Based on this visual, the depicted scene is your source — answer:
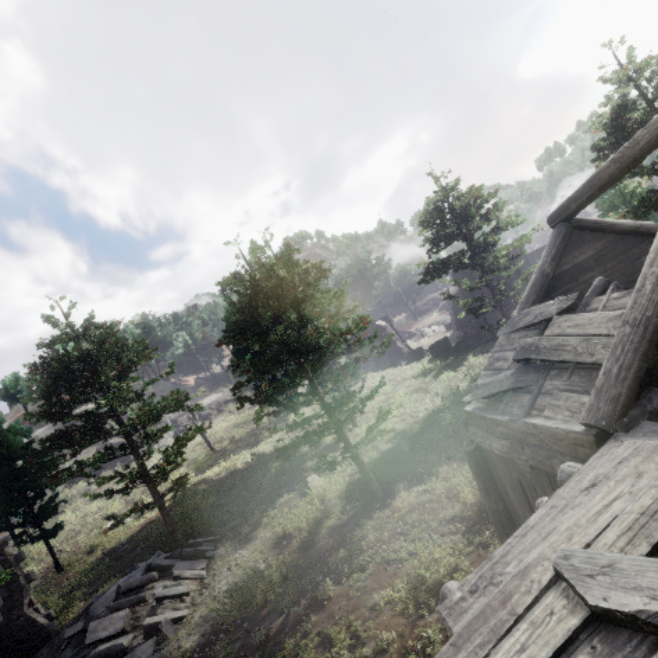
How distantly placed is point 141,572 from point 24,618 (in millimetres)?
5030

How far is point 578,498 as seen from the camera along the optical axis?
4241 millimetres

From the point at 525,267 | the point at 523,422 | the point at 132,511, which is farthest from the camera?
the point at 525,267

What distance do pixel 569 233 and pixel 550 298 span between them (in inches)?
65.7

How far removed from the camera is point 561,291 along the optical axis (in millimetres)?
10105

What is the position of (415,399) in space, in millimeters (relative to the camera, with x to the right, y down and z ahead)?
(5082, 4169, 25663)

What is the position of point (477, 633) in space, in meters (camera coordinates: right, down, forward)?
(1.27, 2.60, 3.70)

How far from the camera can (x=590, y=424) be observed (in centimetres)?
498

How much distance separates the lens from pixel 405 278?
210 ft

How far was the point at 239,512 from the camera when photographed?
1969 cm

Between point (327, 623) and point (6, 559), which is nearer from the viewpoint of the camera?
point (327, 623)

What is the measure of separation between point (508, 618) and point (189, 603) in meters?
14.0

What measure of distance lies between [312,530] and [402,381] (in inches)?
672

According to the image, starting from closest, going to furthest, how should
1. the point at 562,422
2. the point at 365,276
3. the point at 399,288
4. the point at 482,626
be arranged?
the point at 482,626 → the point at 562,422 → the point at 399,288 → the point at 365,276

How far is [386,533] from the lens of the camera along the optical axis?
12478 mm

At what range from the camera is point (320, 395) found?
591 inches

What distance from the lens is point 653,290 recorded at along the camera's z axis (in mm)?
5134

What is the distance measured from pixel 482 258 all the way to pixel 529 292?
46.6ft

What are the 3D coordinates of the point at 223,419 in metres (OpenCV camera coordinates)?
(-11.15, 9.72, 48.08)

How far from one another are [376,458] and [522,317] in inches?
475

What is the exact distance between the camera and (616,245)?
10347mm

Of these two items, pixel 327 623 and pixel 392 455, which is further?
pixel 392 455

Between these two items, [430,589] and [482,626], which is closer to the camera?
[482,626]
